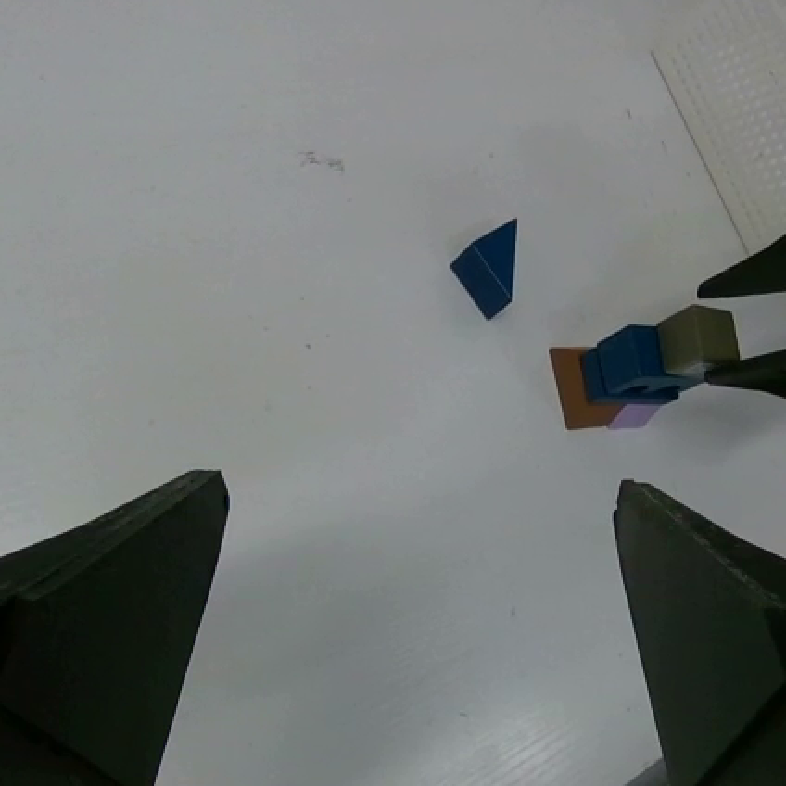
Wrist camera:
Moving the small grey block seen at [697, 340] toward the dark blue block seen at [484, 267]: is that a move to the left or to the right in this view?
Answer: left
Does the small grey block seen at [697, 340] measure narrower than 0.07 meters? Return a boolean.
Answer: true
